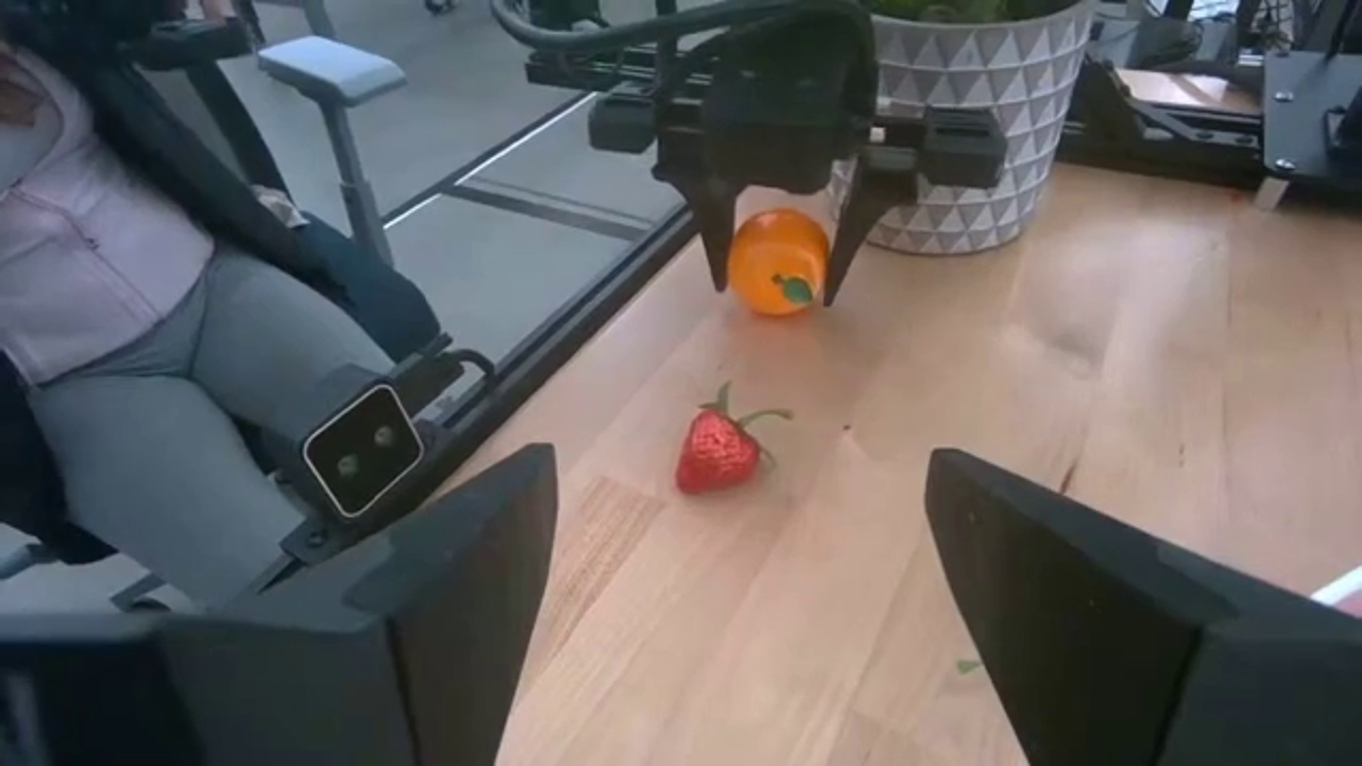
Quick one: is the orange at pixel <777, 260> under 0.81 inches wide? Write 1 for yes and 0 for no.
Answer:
0
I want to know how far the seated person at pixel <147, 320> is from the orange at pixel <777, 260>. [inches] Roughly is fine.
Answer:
Around 25 inches, point to point.
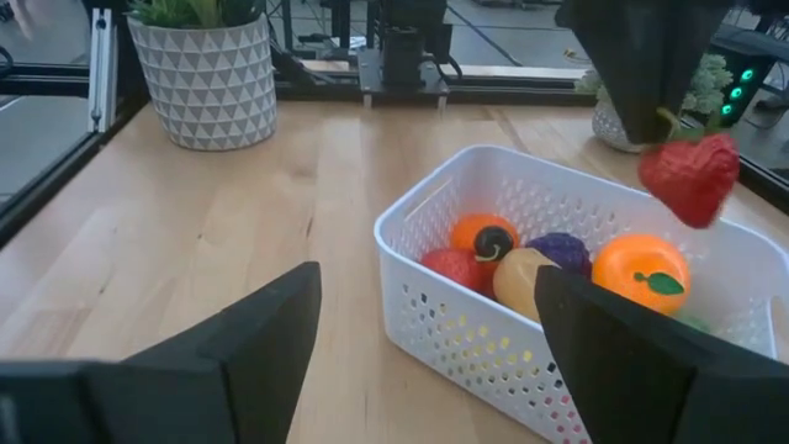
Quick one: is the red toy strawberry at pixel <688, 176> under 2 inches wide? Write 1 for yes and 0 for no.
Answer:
1
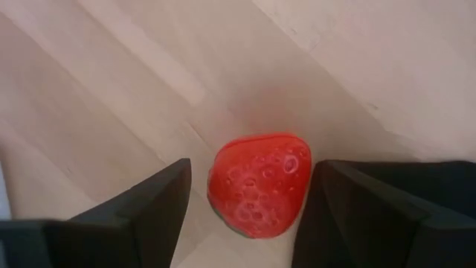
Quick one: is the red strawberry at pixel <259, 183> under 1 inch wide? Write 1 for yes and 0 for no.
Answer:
0
